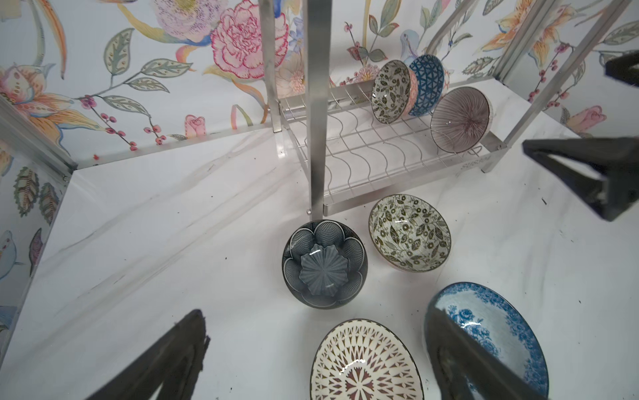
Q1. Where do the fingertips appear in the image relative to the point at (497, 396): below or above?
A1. above

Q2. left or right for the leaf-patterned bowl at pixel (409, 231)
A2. right

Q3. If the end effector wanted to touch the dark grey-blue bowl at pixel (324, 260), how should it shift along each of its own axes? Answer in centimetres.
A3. right 1.6 centimetres / down 15.2 centimetres / forward 20.5 centimetres

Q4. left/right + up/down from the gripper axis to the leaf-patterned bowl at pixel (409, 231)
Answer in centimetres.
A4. right 16.0 centimetres / down 13.2 centimetres

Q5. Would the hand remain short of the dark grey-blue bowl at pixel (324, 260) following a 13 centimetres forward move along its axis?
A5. yes

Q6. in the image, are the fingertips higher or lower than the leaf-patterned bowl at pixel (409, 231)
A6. lower

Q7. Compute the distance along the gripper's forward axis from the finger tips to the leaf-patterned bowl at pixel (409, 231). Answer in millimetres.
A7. 246 millimetres

